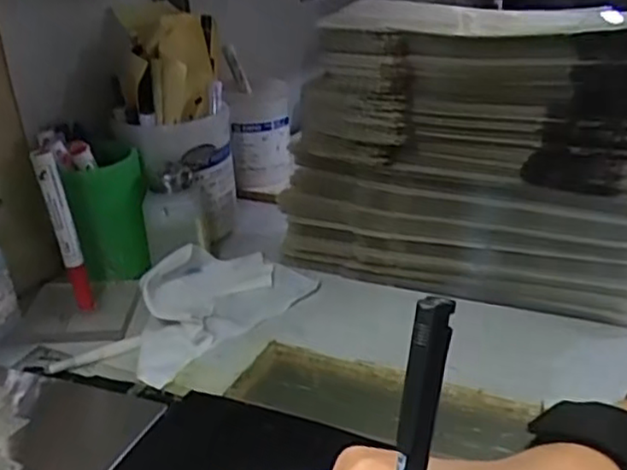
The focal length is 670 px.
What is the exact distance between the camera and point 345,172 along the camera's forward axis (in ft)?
1.985

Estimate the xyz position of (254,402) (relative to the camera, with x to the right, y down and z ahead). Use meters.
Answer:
(-0.042, 0.119, 0.473)

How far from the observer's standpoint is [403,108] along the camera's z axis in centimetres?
53.1

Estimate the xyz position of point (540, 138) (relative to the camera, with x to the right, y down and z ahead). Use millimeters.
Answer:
(168, -71, 494)

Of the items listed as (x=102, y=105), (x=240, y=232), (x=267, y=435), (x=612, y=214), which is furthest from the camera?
(x=240, y=232)

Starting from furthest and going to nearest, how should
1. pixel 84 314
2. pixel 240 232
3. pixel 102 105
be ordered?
1. pixel 240 232
2. pixel 102 105
3. pixel 84 314

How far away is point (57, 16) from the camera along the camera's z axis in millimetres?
614

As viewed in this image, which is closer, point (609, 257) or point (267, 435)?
point (267, 435)

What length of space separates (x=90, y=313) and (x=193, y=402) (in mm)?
149

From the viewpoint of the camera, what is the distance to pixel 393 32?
1.699ft

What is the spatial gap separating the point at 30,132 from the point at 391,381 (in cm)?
39.0

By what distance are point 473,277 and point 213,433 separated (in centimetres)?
25.5

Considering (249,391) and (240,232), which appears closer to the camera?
(249,391)

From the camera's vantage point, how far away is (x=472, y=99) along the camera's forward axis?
50.7 centimetres

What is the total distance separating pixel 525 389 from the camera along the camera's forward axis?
0.472 m

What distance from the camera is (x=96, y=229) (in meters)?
0.603

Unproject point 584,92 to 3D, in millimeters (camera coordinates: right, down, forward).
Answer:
(187, -98, 460)

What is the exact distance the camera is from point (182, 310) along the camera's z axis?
56.0 centimetres

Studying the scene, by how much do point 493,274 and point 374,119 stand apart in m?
0.163

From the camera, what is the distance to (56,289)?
609mm

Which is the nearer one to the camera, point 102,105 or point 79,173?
point 79,173

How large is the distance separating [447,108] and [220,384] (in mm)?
273

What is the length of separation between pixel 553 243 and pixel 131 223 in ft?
1.211
